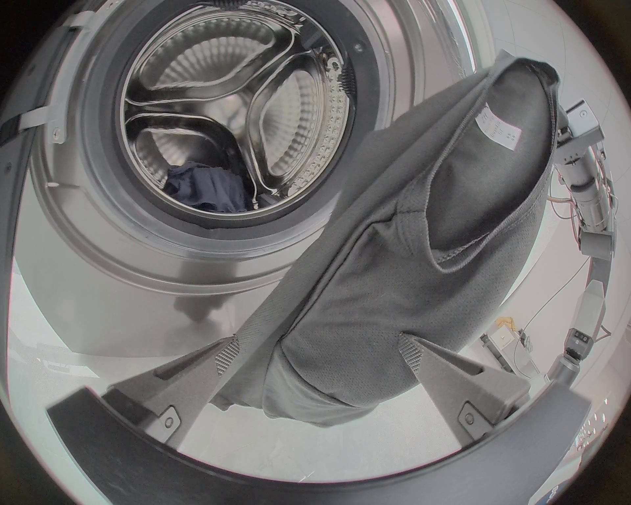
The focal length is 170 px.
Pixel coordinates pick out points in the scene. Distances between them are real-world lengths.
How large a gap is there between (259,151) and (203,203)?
25.0cm

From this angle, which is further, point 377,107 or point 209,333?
point 209,333

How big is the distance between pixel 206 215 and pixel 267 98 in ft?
1.019

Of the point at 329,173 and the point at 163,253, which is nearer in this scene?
the point at 163,253

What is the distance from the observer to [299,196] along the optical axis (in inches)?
10.89

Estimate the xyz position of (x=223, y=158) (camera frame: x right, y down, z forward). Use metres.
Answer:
(-0.224, -0.226, 0.351)

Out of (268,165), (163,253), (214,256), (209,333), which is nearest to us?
(163,253)

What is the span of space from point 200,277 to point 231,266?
45 millimetres

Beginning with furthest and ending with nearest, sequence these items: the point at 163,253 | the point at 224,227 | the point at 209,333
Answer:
the point at 209,333
the point at 224,227
the point at 163,253

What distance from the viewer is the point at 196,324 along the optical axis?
0.788 ft

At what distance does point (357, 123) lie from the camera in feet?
0.658

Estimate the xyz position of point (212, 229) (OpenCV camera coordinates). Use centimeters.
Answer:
(-13.7, -3.0, 20.5)

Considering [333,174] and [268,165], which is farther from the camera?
[268,165]

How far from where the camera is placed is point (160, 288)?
0.538 feet

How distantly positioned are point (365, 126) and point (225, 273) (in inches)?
10.81

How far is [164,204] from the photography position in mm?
161

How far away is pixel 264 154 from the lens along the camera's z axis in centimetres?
40.1

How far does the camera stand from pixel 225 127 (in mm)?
297

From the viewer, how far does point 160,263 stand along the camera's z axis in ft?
0.500

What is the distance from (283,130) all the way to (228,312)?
444 mm

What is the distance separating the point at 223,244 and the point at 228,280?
66mm

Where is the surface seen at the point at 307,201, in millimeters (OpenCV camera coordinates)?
(-13, -79, 261)

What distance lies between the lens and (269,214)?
0.262 meters
